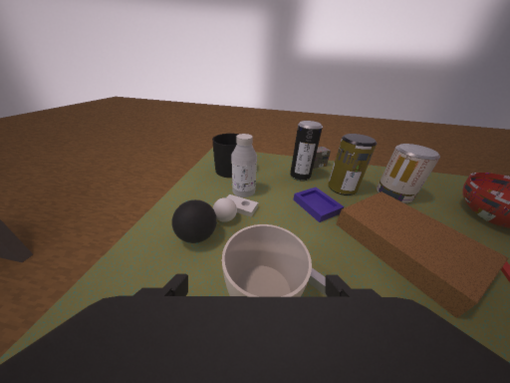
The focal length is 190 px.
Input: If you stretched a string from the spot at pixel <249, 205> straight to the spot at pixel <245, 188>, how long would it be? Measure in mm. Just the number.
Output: 46
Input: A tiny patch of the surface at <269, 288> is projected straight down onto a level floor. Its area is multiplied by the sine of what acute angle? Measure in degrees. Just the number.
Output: 90
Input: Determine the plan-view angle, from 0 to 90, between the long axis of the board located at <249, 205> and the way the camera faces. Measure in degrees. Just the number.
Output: 68
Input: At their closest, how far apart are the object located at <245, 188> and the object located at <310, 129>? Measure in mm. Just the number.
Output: 108
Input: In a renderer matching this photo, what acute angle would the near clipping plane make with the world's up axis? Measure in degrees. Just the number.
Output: 34
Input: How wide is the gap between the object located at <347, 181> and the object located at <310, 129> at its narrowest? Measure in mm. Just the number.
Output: 44
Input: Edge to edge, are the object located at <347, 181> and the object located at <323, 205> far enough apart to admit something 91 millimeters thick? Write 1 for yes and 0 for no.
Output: 0
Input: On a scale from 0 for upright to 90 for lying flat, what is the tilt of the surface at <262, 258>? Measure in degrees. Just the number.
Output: 12
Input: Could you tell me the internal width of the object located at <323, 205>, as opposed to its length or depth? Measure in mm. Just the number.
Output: 44
